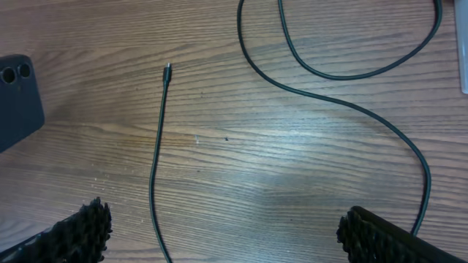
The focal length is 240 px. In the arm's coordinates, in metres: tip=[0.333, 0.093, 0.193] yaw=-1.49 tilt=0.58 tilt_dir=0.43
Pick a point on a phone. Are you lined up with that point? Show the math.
Phone: at (22, 112)
Where the gripper would land: (269, 177)
Offset right in the image ≈ -0.224 m
Offset up in the image ≈ 0.067 m
Image right, in the arm's axes = (cos(yaw), sin(yaw)) = (cos(-1.49), sin(-1.49)) = (0.081, -0.997)
Image up, in the arm's axes = (-sin(yaw), cos(yaw)) = (0.997, 0.081)
Move = offset right × image right + offset up × image up = -0.224 × (0.081, -0.997) + 0.067 × (0.997, 0.081) = (0.049, 0.229) m
Goal = tip + move = (0.333, 0.093) + (0.049, 0.229) = (0.382, 0.322) m
Length of the move = √(0.049² + 0.229²) = 0.234 m
Lined up (within 0.02 m)? 0.234 ≥ 0.02, so no
